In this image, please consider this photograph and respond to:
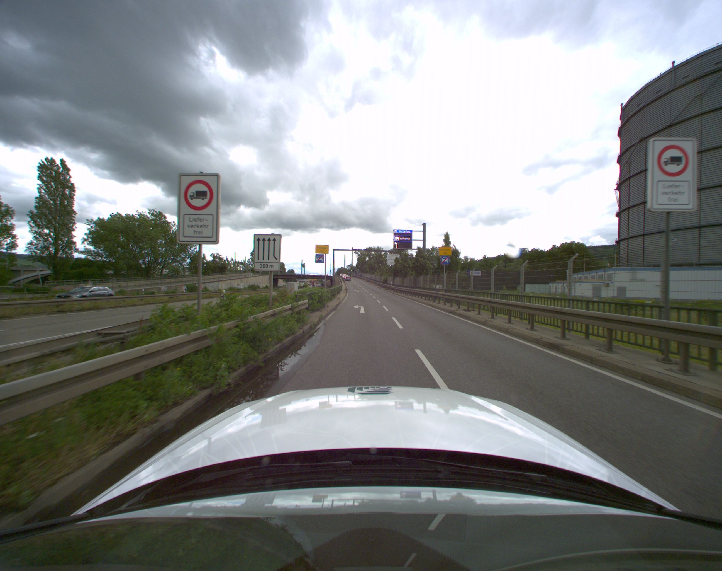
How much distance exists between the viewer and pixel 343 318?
12180 mm

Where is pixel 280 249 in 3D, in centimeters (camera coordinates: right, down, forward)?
(-366, -144, 1156)

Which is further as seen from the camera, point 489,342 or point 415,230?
point 415,230

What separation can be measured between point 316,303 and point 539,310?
10.6 m

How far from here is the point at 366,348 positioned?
6.60 meters

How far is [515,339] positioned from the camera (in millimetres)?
7658

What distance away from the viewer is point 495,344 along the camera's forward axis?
700cm

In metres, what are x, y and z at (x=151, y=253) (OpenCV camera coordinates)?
(-41.80, -5.94, 52.59)

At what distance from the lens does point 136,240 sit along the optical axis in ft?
174

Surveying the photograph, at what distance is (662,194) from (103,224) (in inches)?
2720

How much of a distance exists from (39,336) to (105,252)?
5320 cm

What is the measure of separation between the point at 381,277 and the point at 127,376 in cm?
5934

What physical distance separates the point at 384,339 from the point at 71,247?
197 feet

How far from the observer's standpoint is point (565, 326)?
7.07 m

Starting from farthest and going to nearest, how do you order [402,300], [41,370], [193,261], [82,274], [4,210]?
[193,261]
[82,274]
[4,210]
[402,300]
[41,370]

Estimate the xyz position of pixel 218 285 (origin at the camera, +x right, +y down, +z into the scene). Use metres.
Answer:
(-37.74, 0.42, 69.08)

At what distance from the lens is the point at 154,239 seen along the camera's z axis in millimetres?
57475

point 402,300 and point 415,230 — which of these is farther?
point 415,230

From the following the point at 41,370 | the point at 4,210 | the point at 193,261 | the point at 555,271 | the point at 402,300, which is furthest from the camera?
the point at 193,261

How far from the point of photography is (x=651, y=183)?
491 cm

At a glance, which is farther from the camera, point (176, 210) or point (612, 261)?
point (612, 261)

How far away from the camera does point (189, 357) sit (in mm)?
4182

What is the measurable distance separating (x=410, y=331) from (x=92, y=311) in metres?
20.2
